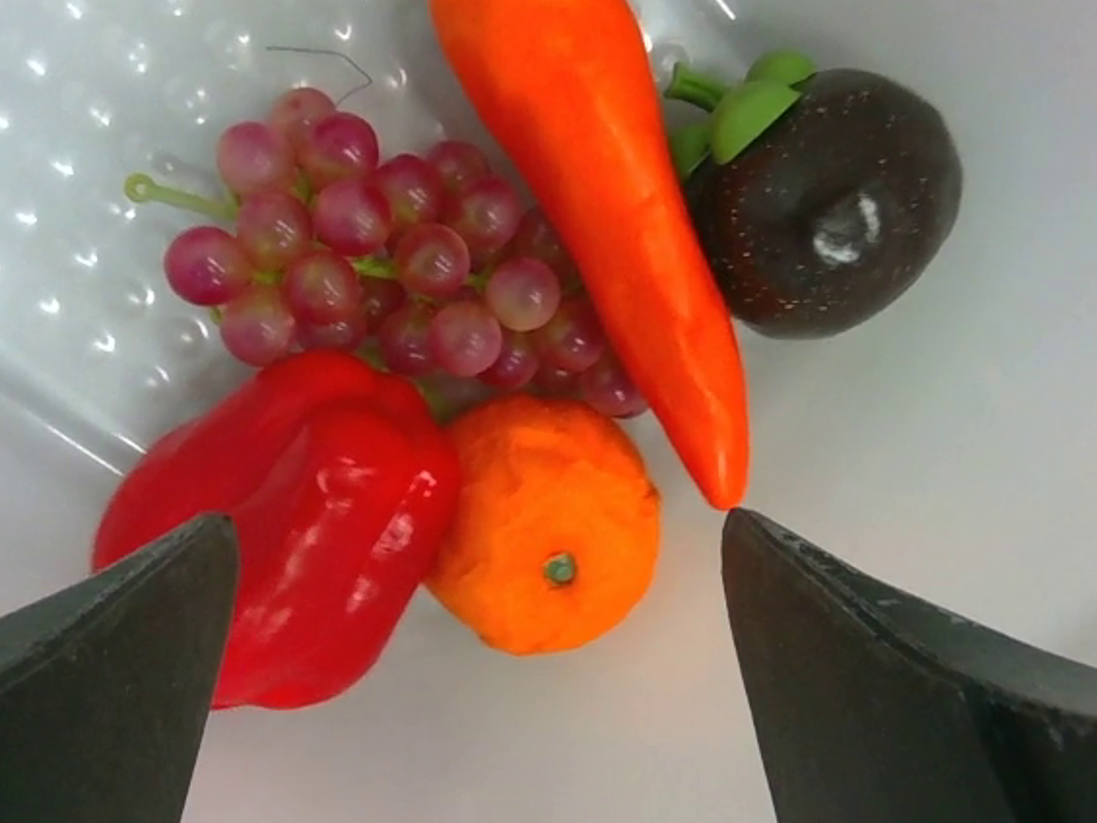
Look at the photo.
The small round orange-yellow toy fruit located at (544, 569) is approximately 5.4 cm in width.
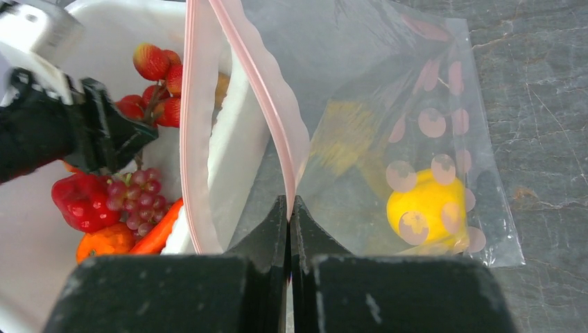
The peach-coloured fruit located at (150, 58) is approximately 4.2 cm in width.
